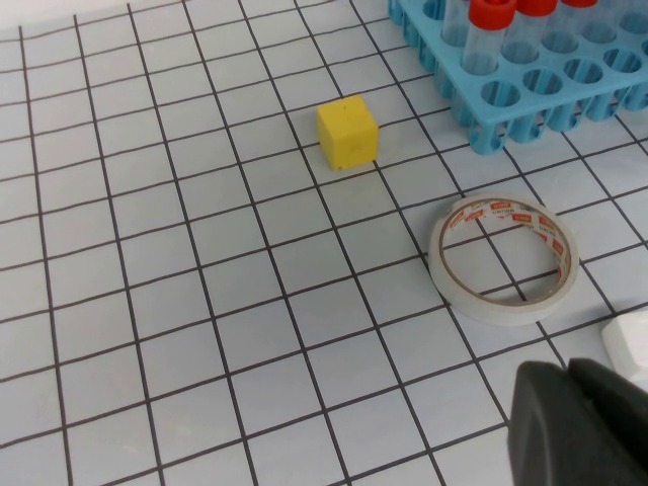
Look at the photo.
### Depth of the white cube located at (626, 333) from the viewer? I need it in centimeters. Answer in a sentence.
The camera sees the white cube located at (626, 333) at a depth of 36.5 centimeters.

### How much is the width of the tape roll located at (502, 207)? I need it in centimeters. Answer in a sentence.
Edge to edge, the tape roll located at (502, 207) spans 9.1 centimeters.

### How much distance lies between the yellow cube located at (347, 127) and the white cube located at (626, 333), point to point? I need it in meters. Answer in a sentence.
The yellow cube located at (347, 127) and the white cube located at (626, 333) are 0.227 meters apart.

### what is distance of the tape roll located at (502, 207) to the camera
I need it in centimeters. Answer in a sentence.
The distance from the camera to the tape roll located at (502, 207) is 43.1 centimeters.

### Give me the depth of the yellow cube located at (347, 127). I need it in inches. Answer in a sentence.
In this image, the depth of the yellow cube located at (347, 127) is roughly 17.6 inches.

